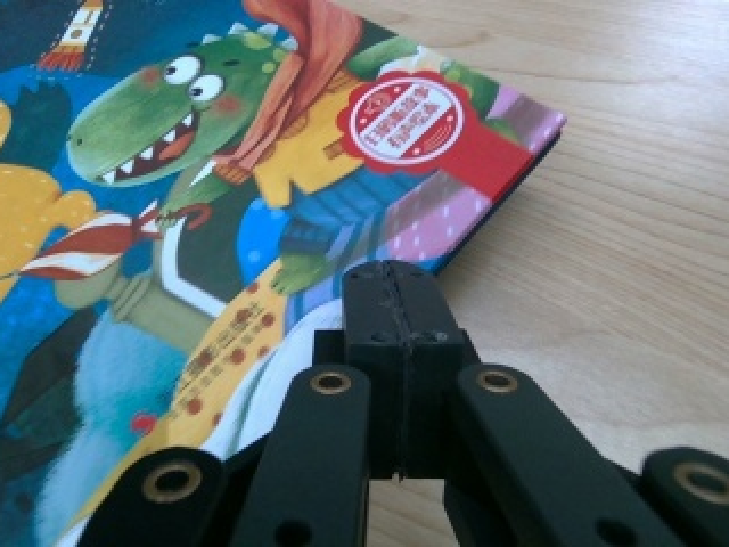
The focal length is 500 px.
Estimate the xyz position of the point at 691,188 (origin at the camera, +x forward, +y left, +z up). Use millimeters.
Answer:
(149, -96, 25)

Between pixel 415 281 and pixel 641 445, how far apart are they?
73 millimetres

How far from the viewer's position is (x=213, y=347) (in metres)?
0.10

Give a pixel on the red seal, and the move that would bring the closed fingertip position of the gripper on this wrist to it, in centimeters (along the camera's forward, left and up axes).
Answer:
(406, 121), offset (2.9, -0.8, 5.0)

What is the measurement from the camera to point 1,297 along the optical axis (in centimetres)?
12.1

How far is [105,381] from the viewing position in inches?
4.02

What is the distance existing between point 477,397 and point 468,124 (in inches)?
3.58

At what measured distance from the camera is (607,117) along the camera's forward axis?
0.16 m

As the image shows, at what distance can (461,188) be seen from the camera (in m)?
0.12

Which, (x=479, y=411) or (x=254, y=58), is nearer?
(x=479, y=411)

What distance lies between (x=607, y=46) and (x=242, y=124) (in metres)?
0.13

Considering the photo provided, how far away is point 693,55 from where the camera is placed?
17.2 cm

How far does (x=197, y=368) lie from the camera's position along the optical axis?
0.10 metres

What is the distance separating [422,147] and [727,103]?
0.10 m

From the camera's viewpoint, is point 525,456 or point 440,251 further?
point 440,251

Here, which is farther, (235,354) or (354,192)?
(354,192)

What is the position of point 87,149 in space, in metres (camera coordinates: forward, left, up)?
(0.153, 0.088, 0.040)

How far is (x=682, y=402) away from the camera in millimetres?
123
